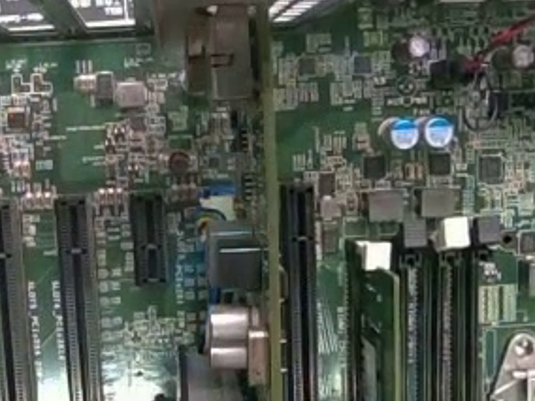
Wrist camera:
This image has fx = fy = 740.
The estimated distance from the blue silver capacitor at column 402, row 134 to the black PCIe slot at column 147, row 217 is 7 centimetres.
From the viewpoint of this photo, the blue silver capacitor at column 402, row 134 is 20 centimetres away.
